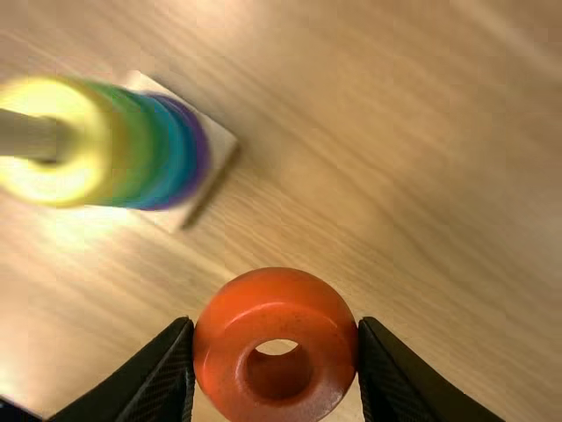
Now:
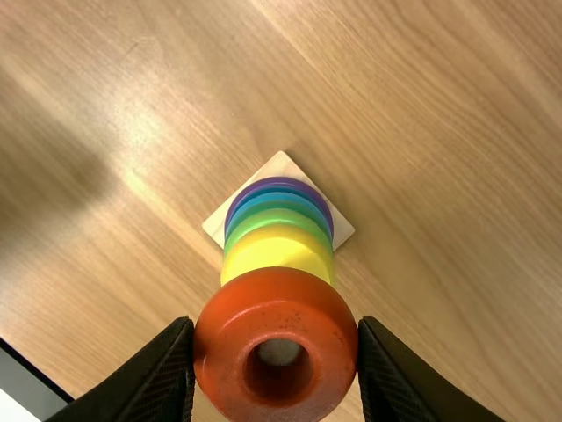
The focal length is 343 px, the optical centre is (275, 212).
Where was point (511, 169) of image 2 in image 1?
[395, 42]
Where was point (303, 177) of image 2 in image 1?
[166, 93]
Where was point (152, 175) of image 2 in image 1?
hidden
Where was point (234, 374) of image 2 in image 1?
moved
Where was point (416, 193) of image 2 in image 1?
[300, 90]
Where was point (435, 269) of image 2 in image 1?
[344, 168]
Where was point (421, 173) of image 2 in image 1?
[300, 68]
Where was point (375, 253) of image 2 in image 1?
[274, 165]
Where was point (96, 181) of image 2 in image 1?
out of view
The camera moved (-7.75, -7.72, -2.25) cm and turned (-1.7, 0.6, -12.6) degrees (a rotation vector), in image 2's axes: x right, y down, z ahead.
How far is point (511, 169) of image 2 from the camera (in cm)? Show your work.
Same point in image 1: (395, 42)
Lens distortion: small
With the camera's turn undone = (395, 42) rotated by (1.7, -0.6, 12.6) degrees = (428, 60)
Disparity in y = 60 − 169 = -109 px
Pixels from centre = 60 − 212 = -152 px
Depth = (focal length × move down − pixels from centre × move ahead) / disparity = (343 × (-7.72) − (-152) × (-2.25)) / (-109) = (-2647.96 − 342) / (-109) = -2989.96 / (-109) = 27.4 cm
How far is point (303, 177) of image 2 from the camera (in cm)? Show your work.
Same point in image 1: (166, 93)
Lens distortion: small
With the camera's turn undone = (166, 93) rotated by (1.7, -0.6, 12.6) degrees = (191, 59)
Disparity in y = 59 − 177 = -118 px
Pixels from centre = 59 − 212 = -153 px
Depth = (focal length × move down − pixels from centre × move ahead) / disparity = (343 × (-7.72) − (-153) × (-2.25)) / (-118) = (-2647.96 − 344.25) / (-118) = -2992.21 / (-118) = 25.4 cm
